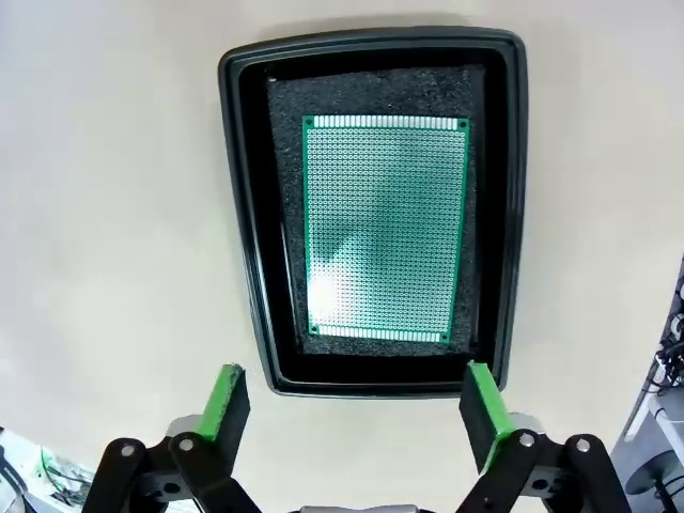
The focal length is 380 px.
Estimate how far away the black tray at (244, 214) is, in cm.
17.9
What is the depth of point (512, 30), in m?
0.157
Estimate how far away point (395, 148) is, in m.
0.176
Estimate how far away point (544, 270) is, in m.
0.202
